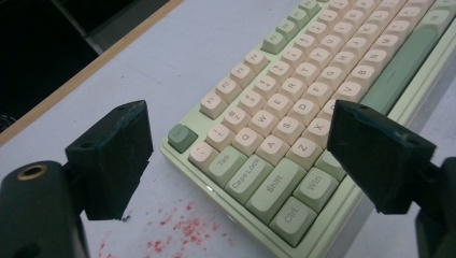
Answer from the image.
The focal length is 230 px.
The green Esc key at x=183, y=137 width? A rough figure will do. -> 2 centimeters
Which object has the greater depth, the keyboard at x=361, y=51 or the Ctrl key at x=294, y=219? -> The keyboard
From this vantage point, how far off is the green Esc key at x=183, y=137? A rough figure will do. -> 18 centimeters
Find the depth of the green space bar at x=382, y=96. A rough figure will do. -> 15 centimeters
